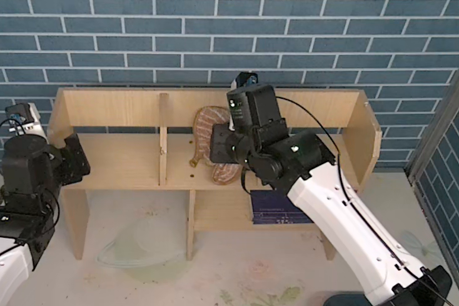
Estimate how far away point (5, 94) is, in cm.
107.5
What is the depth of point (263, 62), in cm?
102.1
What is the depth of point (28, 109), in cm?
69.7
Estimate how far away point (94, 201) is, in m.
1.160
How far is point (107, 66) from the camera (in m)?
1.030
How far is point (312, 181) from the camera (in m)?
0.579
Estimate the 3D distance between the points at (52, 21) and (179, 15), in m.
0.260
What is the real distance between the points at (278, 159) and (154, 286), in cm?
50.5
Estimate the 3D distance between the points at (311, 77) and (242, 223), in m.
0.386
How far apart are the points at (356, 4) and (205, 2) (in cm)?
29.9
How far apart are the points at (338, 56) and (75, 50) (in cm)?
57.5
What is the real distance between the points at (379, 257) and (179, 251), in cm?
57.0
